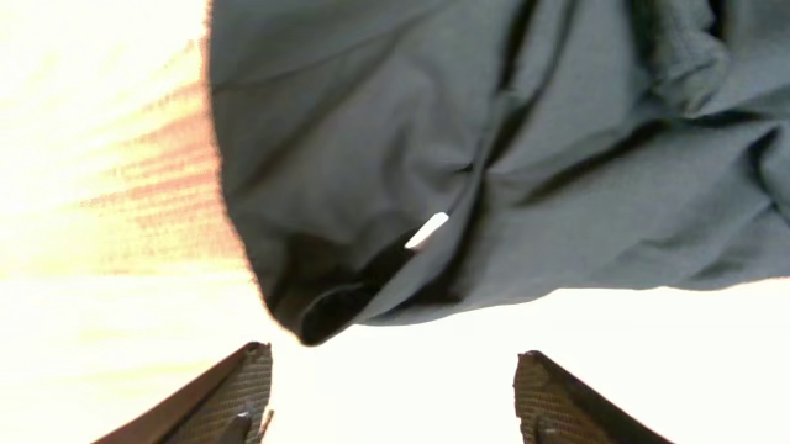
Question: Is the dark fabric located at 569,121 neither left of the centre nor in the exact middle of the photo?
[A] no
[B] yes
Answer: [B] yes

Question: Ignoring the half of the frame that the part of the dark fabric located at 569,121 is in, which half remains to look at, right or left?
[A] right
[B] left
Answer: [B] left

